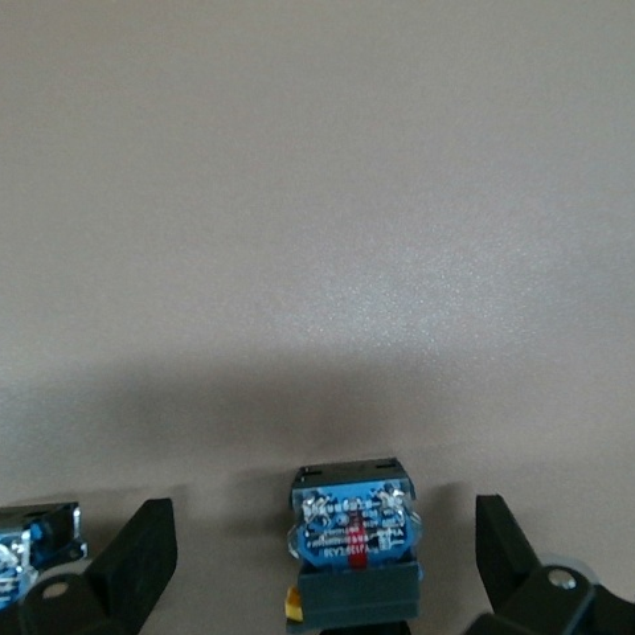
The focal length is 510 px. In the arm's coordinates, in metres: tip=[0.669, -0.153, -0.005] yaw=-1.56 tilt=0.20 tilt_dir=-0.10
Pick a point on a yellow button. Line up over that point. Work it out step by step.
Yellow button: pixel (294, 605)
Where the gripper would land: (325, 505)
Offset right in the image ≈ -0.008 m
Offset up in the image ≈ -0.023 m
Image right, in the arm's axes = (cos(yaw), sin(yaw)) = (cos(-1.56), sin(-1.56)) = (0.011, -1.000)
Image up, in the arm's axes = (-sin(yaw), cos(yaw)) = (1.000, 0.011)
Move = offset right × image right + offset up × image up = -0.008 × (0.011, -1.000) + (-0.023) × (1.000, 0.011) = (-0.023, 0.008) m
Goal = tip + move = (0.669, -0.153) + (-0.023, 0.008) = (0.646, -0.145) m
Length of the move = √((-0.023)² + 0.008²) = 0.024 m
Lined up to begin with (within 0.02 m)? 0.024 ≥ 0.02, so no
